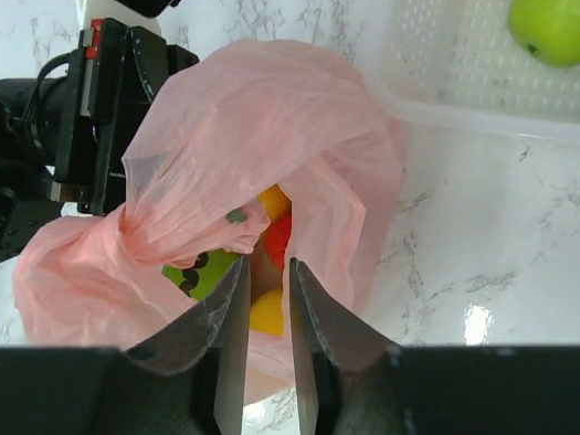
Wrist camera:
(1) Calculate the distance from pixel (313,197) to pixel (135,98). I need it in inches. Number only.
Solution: 4.1
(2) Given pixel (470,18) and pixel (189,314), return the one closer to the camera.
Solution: pixel (189,314)
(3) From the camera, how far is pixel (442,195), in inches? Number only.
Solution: 14.7
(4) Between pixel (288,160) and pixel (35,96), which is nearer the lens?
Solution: pixel (288,160)
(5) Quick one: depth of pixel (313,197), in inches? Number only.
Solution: 8.5
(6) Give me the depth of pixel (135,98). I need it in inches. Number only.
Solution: 8.6
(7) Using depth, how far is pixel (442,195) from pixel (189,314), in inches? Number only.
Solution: 12.5
